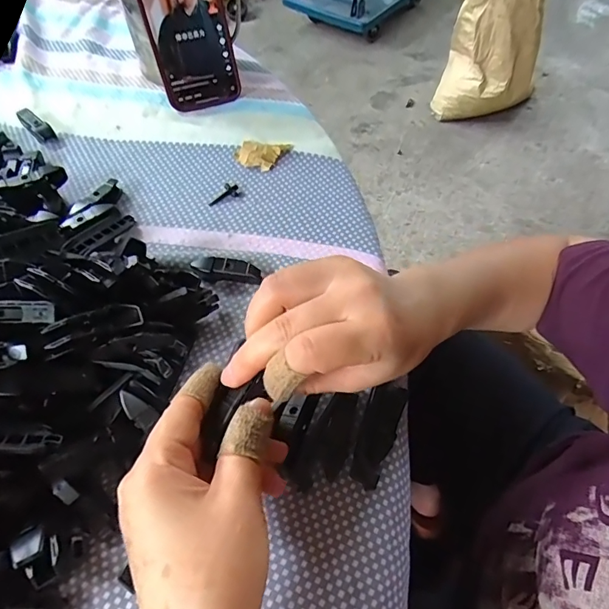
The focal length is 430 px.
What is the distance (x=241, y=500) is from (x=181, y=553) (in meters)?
0.028

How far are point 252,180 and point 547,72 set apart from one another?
215.9cm

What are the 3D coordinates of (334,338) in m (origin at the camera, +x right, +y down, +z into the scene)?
(0.013, 0.015, 0.188)

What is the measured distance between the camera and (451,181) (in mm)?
1557

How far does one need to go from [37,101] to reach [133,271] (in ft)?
1.031

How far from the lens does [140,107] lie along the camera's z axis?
451 millimetres

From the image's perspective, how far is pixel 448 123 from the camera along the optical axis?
5.673 ft

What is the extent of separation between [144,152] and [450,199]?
4.286ft

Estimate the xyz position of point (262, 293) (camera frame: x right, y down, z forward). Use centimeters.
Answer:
(-2.0, -0.5, 20.9)

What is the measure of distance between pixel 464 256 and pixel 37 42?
0.572 metres

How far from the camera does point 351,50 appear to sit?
6.847 feet

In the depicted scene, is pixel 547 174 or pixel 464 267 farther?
pixel 547 174

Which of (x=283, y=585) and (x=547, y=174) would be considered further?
(x=547, y=174)

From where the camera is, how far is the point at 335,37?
2.103m

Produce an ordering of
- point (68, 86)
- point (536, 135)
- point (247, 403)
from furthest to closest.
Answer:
point (536, 135), point (68, 86), point (247, 403)

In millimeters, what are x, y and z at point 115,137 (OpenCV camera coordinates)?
(-188, -166, 432)

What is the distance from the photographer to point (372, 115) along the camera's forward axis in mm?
1829

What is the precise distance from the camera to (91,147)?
16.74 inches

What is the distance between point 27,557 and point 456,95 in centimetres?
190.9

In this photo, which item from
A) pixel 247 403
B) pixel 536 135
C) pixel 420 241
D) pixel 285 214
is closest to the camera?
pixel 247 403

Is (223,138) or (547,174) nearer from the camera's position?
(223,138)

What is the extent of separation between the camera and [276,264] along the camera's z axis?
334 mm

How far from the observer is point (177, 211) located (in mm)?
375
